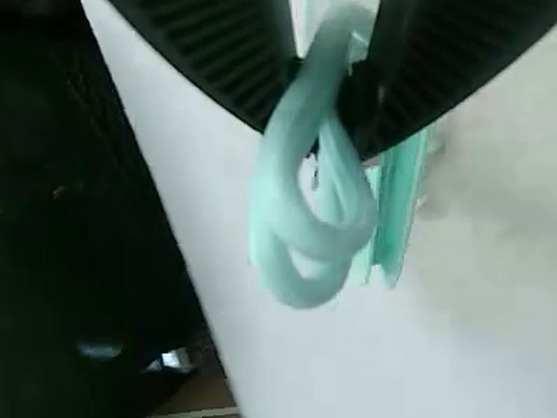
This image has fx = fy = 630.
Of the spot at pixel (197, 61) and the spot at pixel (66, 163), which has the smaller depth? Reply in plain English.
The spot at pixel (197, 61) is nearer.
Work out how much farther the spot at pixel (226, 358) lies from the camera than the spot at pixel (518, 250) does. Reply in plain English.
20.0 cm behind.
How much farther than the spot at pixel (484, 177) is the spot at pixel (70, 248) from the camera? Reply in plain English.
26.6 cm.
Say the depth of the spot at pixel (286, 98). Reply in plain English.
Its depth is about 12.2 cm.
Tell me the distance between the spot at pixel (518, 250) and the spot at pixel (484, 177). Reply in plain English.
Roughly 4.9 cm.
